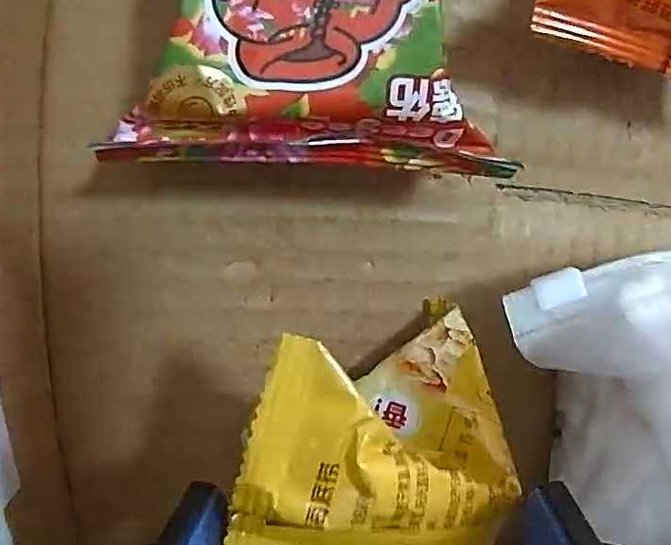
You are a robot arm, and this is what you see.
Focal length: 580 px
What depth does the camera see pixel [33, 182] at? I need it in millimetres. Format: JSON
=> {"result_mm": 124}
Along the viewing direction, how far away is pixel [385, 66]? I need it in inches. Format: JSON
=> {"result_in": 4.1}
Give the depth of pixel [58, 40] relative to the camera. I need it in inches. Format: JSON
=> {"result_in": 4.8}
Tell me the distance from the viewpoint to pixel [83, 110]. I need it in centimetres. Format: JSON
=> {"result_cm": 12.7}
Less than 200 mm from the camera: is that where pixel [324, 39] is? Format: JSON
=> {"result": true}
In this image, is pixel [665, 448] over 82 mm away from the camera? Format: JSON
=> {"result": true}
